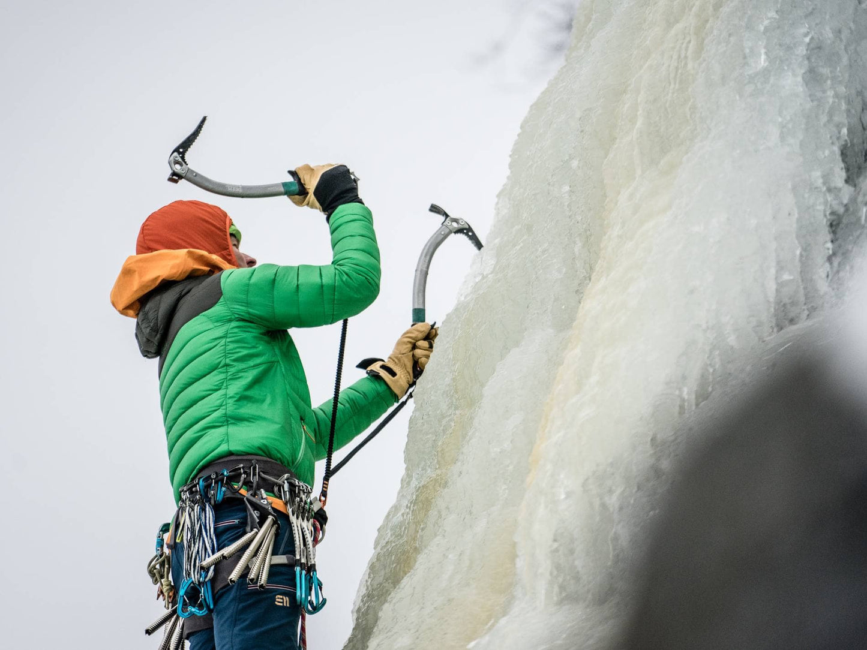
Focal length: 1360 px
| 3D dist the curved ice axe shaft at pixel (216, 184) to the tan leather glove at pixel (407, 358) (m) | 0.65 |
